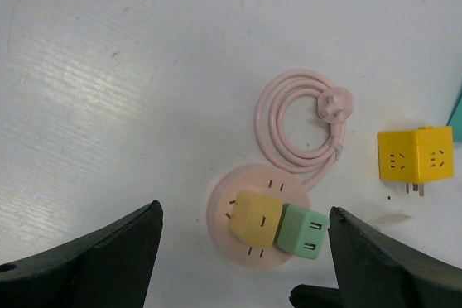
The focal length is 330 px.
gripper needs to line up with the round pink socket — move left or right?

Right.

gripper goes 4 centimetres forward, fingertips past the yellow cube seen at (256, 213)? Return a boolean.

False

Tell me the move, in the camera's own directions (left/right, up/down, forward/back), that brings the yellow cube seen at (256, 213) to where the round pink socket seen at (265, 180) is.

0.8 centimetres right, 2.6 centimetres up, 4.7 centimetres forward.

